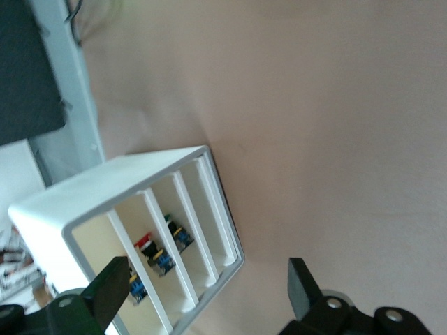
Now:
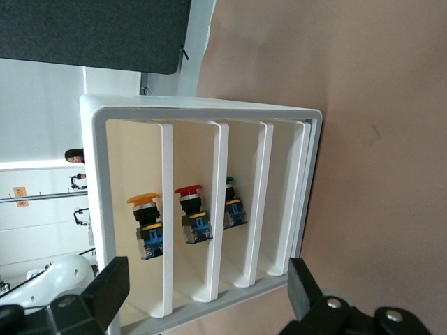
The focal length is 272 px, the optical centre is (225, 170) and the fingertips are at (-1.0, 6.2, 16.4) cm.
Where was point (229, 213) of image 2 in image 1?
[179, 240]
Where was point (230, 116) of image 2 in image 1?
[149, 182]
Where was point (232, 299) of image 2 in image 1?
[209, 296]
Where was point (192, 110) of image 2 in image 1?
[123, 193]
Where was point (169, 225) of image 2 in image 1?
[142, 272]
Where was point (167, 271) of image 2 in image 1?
[156, 303]
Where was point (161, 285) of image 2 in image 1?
[156, 315]
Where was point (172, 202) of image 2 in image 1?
[137, 256]
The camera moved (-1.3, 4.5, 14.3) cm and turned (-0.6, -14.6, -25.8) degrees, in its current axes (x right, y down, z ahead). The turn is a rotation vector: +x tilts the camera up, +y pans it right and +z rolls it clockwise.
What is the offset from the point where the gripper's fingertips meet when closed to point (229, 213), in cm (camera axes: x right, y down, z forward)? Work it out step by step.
In image 1: (179, 240)
Lens distortion: small
With the camera's turn undone = (179, 240) rotated by (0.6, 14.6, 25.8) degrees = (222, 224)
Parallax in y = 224 - 213 = 11 px
Pixels from centre = 224 - 170 = 54 px
Depth = (focal length × move down - pixels from centre × move ahead) / parallax = (272 × 4.5 - 54 × 14.3) / 11 = (1224 - 772.2) / 11 = 451.8 / 11 = 41.1 cm
Right of the camera = (x - centre x) × depth / focal length = (229 - 225) × 41.1 / 272 = 0.6 cm
Down from the camera = (y - centre y) × depth / focal length = (213 - 170) × 41.1 / 272 = 6.5 cm
From the fingertips = (right, down, depth) - fingertips = (0.6, 6.5, 41.1) - (-1.0, 6.2, 16.4) = (1.6, 0.3, 24.7) cm
Would the fingertips close on that exact spot? no
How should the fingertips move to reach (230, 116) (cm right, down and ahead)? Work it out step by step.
In image 1: (149, 182)
Lens distortion: small
With the camera's turn undone = (149, 182) rotated by (0.6, 14.6, 25.8) degrees = (221, 161)
Parallax in y = 161 - 116 = 45 px
Pixels from centre = 161 - 170 = -9 px
Depth = (focal length × move down - pixels from centre × move ahead) / parallax = (272 × 4.5 - (-9) × 14.3) / 45 = (1224 - (-128.7)) / 45 = 1352.7 / 45 = 30.1 cm
Right of the camera = (x - centre x) × depth / focal length = (230 - 225) × 30.1 / 272 = 0.6 cm
Down from the camera = (y - centre y) × depth / focal length = (116 - 170) × 30.1 / 272 = -6.0 cm
From the fingertips = (right, down, depth) - fingertips = (0.6, -6.0, 30.1) - (-1.0, 6.2, 16.4) = (1.6, -12.2, 13.7) cm
Would the fingertips close on that exact spot? no
